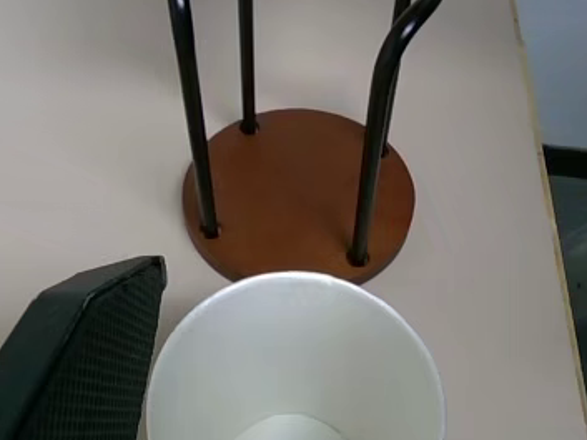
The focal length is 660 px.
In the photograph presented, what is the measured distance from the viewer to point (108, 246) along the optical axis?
28.7 centimetres

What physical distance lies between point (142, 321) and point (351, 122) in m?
0.243

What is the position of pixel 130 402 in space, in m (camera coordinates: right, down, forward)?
(-0.022, 0.025, 0.089)

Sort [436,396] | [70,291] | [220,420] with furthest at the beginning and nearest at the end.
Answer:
1. [220,420]
2. [436,396]
3. [70,291]

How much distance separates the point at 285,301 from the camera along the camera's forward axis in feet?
0.608

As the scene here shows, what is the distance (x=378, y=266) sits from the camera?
275mm

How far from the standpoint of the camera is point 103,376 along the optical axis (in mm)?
78

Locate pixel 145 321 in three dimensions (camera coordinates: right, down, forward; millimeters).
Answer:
(-21, 15, 95)

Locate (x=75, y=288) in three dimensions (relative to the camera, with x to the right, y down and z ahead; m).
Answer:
(-0.027, 0.008, 0.081)

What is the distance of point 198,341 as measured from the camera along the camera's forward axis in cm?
17.8

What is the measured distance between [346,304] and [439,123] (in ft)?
0.580

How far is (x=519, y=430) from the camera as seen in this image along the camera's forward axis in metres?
0.243

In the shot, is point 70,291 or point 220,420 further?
point 220,420

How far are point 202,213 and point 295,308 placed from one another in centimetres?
9.7

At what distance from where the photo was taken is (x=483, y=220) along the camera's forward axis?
0.298 metres

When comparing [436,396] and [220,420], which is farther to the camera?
[220,420]

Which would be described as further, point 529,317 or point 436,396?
point 529,317

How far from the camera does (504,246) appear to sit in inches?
11.42

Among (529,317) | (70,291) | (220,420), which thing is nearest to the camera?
(70,291)

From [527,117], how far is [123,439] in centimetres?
30.3

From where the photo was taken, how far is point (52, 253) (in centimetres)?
28.4

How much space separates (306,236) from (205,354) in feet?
0.350

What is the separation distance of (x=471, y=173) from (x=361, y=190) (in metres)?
0.101
